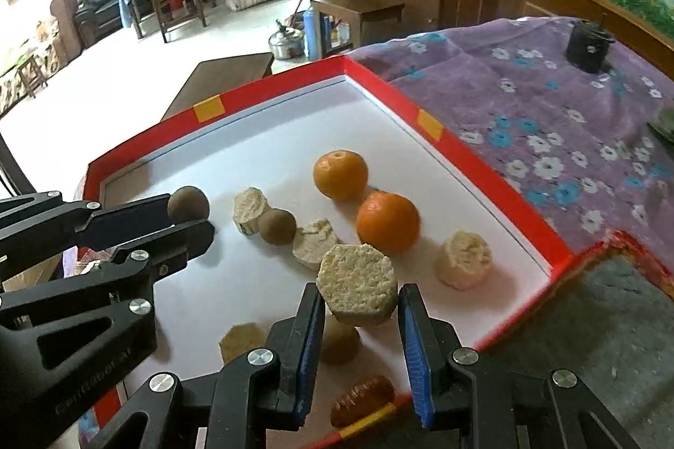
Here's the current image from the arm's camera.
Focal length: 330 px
<question>With the beige chunk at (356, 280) as the reference, is the red-rimmed white tray at (264, 133) down or up on screen?
[a] down [b] up</question>
<answer>b</answer>
<question>Is the beige chunk wider than what fits between fingers that open to 0.06 meters?
[a] No [b] Yes</question>
<answer>a</answer>
<question>If the robot picked up the red-rimmed white tray at (264, 133) and carried it to the beige chunk, would that object end up farther from the camera or closer to it than where it started?
[a] farther [b] closer</question>
<answer>b</answer>
